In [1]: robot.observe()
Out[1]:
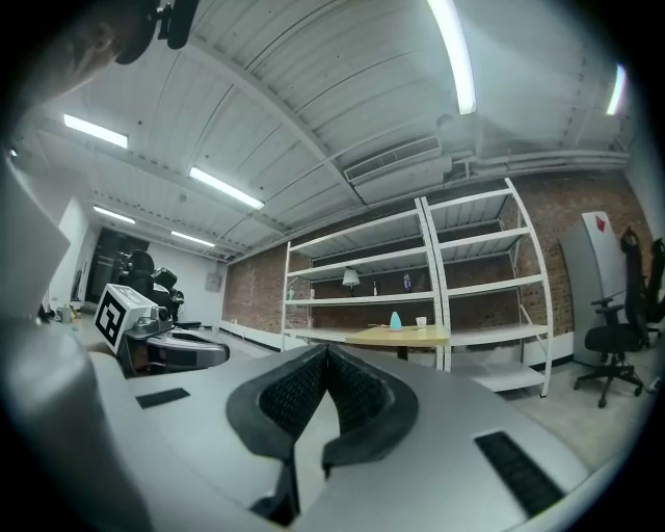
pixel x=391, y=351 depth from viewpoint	1.83m
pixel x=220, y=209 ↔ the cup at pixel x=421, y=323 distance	3.88m
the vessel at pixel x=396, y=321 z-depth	1.03m
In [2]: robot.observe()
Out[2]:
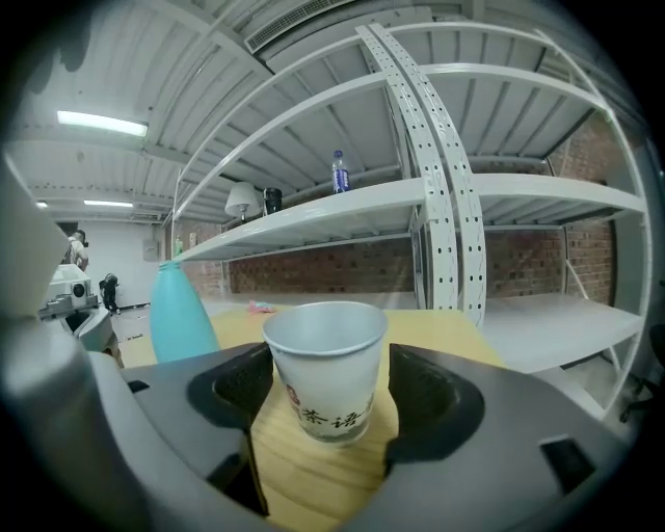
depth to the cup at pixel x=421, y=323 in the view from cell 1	0.97m
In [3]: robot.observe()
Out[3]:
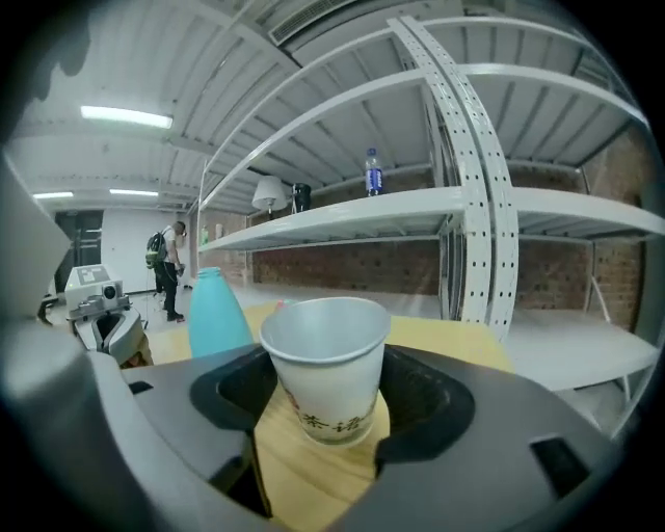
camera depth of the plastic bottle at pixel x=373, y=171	0.45m
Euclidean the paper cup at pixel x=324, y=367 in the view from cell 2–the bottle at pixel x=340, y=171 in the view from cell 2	0.56m
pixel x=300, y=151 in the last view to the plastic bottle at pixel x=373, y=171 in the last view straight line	0.46m
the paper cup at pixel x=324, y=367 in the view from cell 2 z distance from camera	0.06m
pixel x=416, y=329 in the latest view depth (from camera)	0.28m
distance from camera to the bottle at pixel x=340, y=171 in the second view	0.48m
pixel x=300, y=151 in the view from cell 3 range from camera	0.68m
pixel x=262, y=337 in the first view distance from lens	3.34m
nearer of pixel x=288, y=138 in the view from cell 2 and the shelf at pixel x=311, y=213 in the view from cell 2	the shelf at pixel x=311, y=213 in the view from cell 2
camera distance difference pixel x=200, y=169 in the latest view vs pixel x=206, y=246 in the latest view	1.37m
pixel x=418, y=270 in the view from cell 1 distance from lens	1.88m
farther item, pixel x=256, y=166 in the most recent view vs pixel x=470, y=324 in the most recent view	pixel x=256, y=166 in the most recent view
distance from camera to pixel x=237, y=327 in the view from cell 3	0.16m
